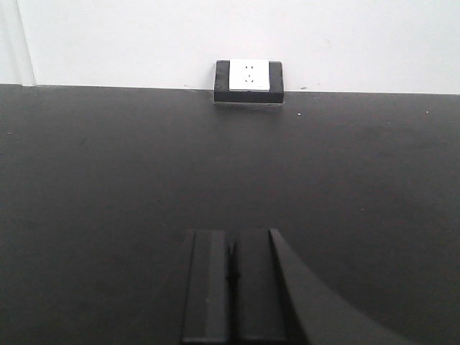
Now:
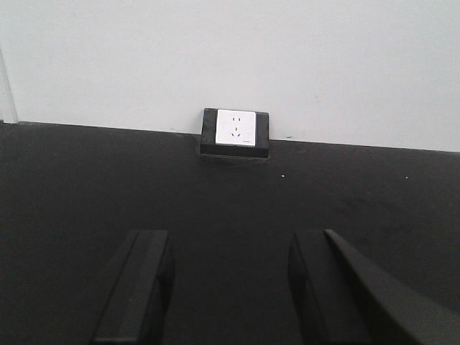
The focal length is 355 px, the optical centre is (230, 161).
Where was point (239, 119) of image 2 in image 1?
[252, 67]
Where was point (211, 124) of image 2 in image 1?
[224, 73]
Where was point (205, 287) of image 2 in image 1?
[227, 188]
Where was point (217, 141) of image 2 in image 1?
[231, 88]
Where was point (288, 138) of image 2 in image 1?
[302, 89]
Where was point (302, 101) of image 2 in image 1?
[315, 48]
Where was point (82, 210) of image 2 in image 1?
[100, 139]
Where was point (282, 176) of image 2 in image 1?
[299, 114]
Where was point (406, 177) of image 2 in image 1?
[426, 112]
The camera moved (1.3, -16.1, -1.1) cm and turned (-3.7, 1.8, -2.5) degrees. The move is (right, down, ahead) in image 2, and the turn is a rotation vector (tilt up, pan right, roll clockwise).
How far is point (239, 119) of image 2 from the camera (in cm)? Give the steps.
Same point in image 1: (252, 67)
Lens distortion: small
Corrected for the turn = (252, 67) rotated by (3.7, -1.8, 2.5) degrees = (246, 43)
Parallax in y = 43 − 119 = -76 px
Pixels from centre = 43 − 161 = -118 px
Depth = (focal length × move down − pixels from centre × move ahead) ÷ parallax = (355 × (-16.1) − (-118) × (-1.1)) ÷ (-76) = (-5715.5 − 129.8) ÷ (-76) = -5845.3 ÷ (-76) = 76.9 cm
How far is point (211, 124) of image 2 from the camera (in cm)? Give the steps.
Same point in image 1: (224, 73)
Lens distortion: small
Corrected for the turn = (224, 73) rotated by (3.7, -1.8, 2.5) degrees = (217, 48)
Parallax in y = 48 − 124 = -76 px
Pixels from centre = 48 − 161 = -113 px
Depth = (focal length × move down − pixels from centre × move ahead) ÷ parallax = (355 × (-16.1) − (-113) × (-1.1)) ÷ (-76) = (-5715.5 − 124.3) ÷ (-76) = -5839.8 ÷ (-76) = 76.8 cm
